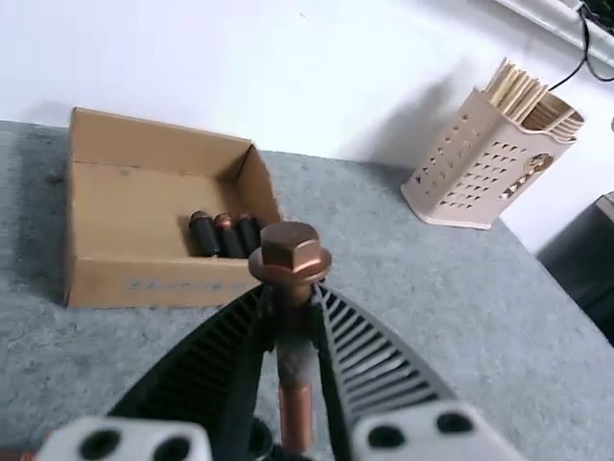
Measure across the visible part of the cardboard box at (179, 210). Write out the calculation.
Actual size ≈ 15.8 cm
Edges: (67, 207), (279, 213)
Size in the image = √((279 - 67)² + (213 - 207)²) = 212 px
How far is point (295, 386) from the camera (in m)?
0.124
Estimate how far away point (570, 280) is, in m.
1.135
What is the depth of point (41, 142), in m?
0.364
